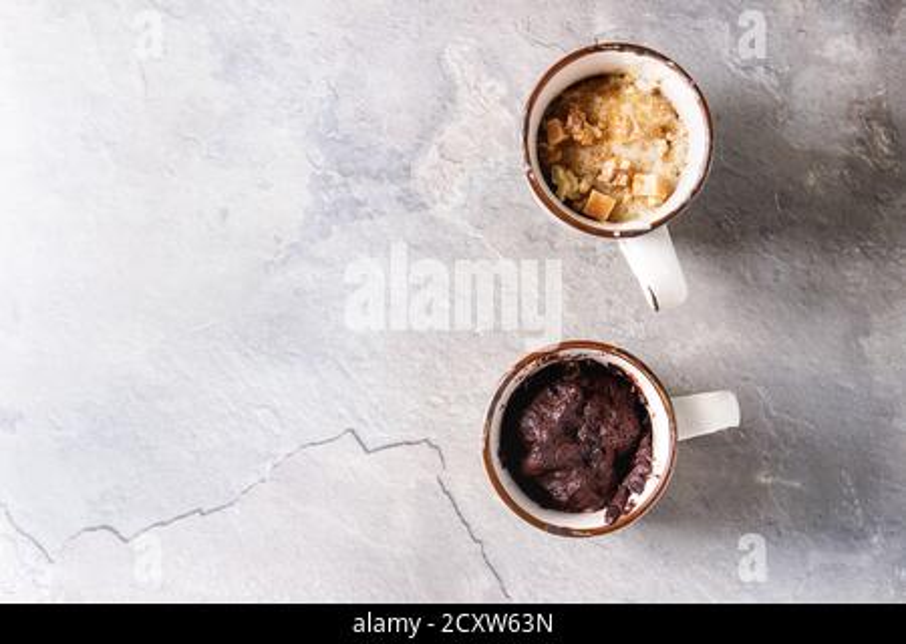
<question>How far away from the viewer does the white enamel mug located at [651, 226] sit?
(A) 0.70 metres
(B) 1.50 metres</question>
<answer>A</answer>
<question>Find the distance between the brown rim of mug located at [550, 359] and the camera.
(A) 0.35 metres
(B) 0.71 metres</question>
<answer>B</answer>
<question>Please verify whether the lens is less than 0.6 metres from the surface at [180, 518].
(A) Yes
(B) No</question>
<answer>B</answer>
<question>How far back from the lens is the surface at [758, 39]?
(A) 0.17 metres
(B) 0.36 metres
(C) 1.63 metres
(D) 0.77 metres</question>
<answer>D</answer>
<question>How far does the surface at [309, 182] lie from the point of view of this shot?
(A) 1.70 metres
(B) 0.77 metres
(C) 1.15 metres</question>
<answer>B</answer>
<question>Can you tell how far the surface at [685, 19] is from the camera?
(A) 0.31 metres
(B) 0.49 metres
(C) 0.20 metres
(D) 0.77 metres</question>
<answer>D</answer>
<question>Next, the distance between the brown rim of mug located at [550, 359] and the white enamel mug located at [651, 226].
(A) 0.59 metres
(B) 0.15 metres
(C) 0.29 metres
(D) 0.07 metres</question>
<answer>D</answer>
